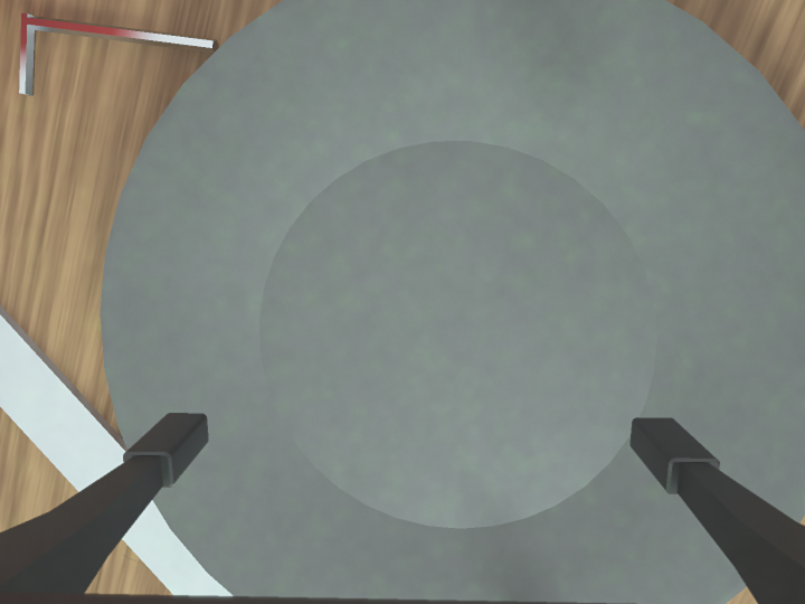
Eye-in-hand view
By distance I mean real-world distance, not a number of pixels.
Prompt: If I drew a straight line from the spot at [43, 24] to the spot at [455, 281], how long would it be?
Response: approximately 173 millimetres

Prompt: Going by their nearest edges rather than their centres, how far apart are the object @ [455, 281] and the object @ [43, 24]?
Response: approximately 19 millimetres

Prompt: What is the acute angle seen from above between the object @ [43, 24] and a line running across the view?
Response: approximately 9°

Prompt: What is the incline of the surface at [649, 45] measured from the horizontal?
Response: approximately 20°

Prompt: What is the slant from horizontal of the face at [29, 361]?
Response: approximately 0°

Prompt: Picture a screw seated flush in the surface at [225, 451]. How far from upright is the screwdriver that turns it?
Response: approximately 20°

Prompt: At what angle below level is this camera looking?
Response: approximately 78°

